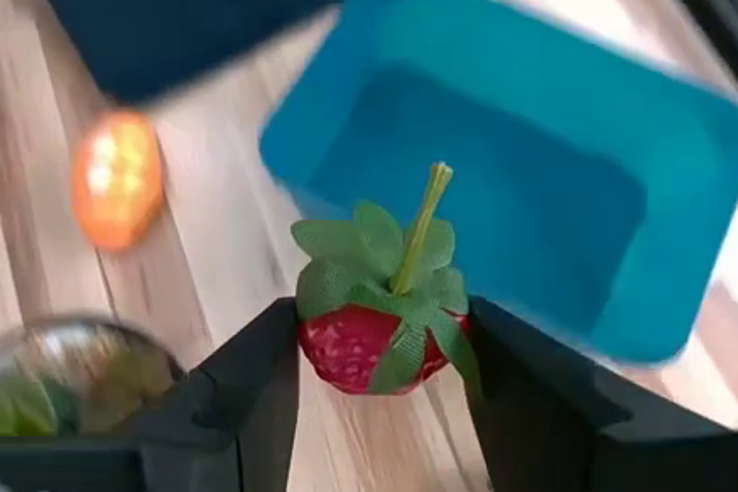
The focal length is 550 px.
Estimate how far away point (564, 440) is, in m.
0.07
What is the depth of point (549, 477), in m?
0.07
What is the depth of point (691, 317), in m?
0.21
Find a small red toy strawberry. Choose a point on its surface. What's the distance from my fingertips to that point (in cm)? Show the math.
Where the fingertips would meet: pixel (388, 321), depth ≈ 10.9 cm
Small red toy strawberry: pixel (382, 293), depth ≈ 9.5 cm
Ahead = object depth - fingertip depth = 9.5 - 10.9 = -1.4 cm
Right of the fingertips ≈ -0.2 cm
Down from the fingertips ≈ -0.7 cm
Straight-line distance = √(ahead² + right² + down²) = √((-1.4)² + (-0.2)² + (-0.7)²) = 1.6 cm
